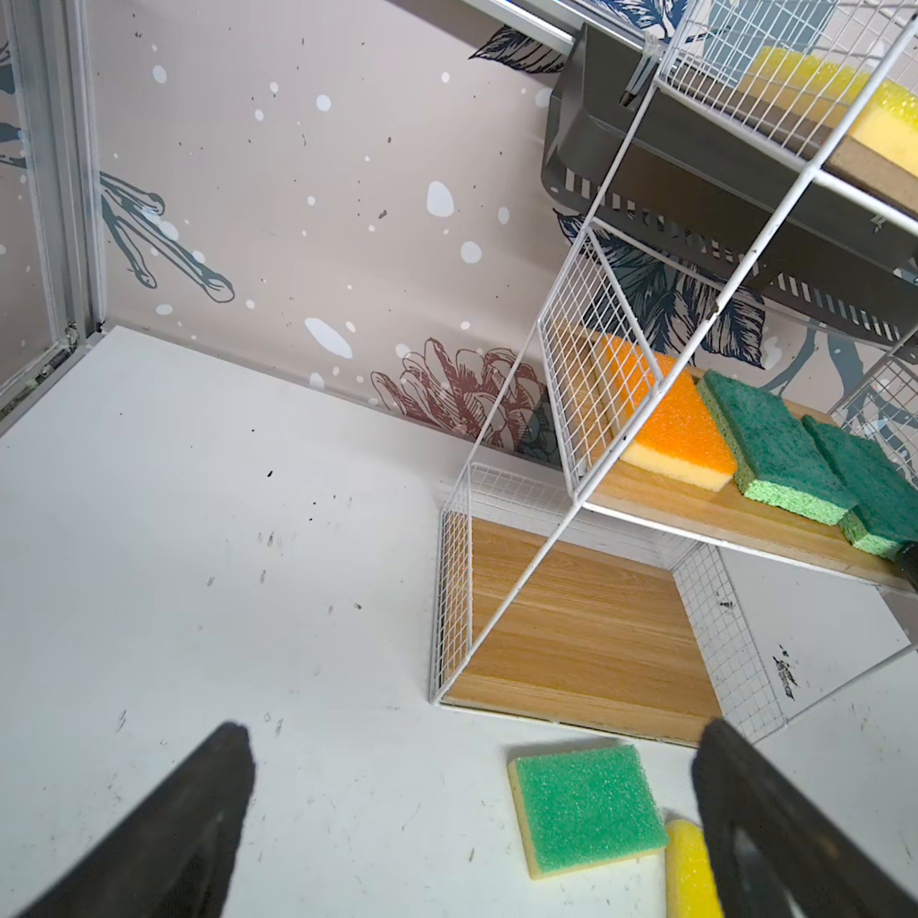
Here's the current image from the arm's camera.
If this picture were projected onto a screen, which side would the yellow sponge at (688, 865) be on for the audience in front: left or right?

Right.

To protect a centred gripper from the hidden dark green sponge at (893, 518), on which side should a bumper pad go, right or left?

Right.

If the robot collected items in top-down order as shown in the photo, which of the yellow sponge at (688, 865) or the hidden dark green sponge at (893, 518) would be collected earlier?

The hidden dark green sponge.

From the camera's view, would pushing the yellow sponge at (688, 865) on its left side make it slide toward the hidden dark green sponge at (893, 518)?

Yes.

